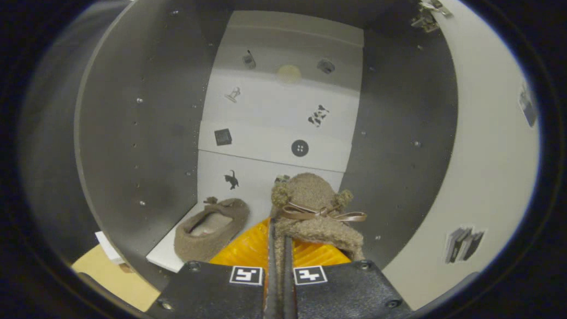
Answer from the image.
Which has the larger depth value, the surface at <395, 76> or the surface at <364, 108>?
surface at <364, 108>
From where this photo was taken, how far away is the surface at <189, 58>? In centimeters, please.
22.2
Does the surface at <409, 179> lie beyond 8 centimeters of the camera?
Yes
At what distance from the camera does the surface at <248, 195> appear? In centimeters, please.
39.7
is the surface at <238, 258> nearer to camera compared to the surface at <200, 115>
Yes
